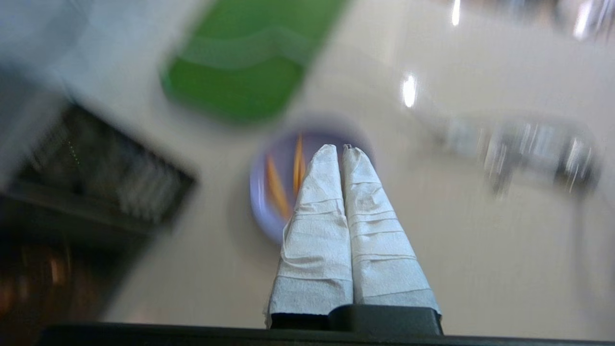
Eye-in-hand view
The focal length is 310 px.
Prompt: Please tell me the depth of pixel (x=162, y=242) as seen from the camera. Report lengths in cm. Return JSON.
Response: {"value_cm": 50.5}

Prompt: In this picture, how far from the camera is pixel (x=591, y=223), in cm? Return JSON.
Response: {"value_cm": 42.0}

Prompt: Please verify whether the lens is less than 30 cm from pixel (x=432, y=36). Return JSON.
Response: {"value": false}

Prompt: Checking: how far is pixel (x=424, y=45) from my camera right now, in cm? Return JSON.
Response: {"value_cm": 58.1}

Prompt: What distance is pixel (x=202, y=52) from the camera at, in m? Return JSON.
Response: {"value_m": 0.660}

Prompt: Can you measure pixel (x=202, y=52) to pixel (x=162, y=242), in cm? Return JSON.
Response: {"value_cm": 40.6}

